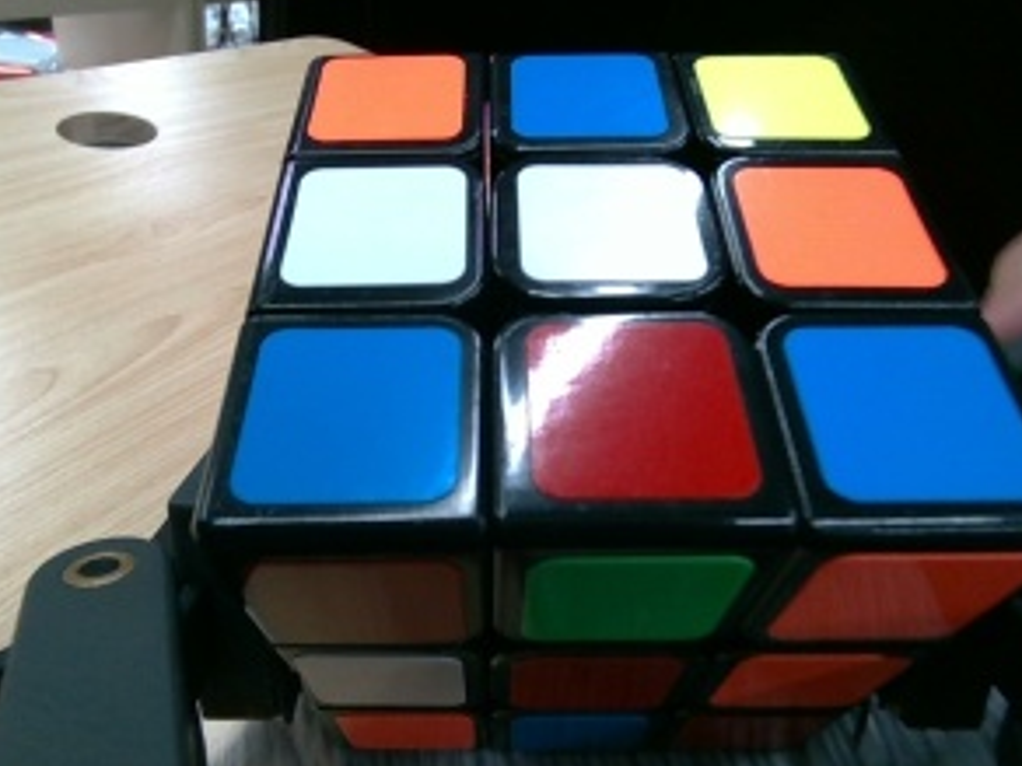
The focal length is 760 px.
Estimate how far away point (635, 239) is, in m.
0.07
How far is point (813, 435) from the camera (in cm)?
6.2
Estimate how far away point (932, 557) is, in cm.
6.1
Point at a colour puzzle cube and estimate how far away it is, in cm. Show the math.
Location: (635, 473)
Edges: (225, 402), (1020, 402)
Size in the image = 1020 - 225 = 795 px
Actual size: about 6.7 cm
Depth = focal length * actual size / size in the image = 760 * 6.7 / 795 = 6.4 cm
